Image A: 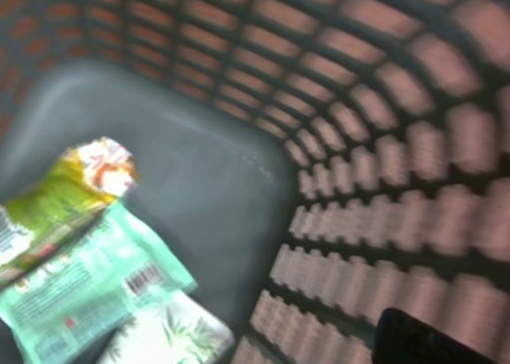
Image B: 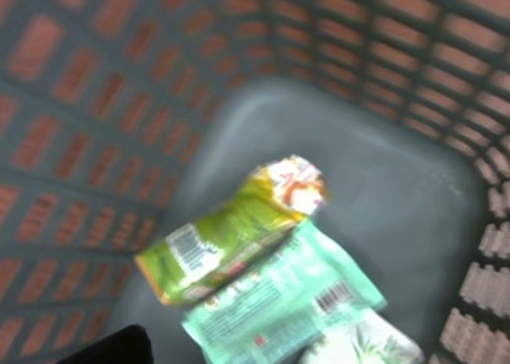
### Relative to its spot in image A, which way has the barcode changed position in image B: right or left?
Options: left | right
right

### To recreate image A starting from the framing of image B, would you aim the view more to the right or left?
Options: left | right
right

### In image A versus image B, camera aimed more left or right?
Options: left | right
right

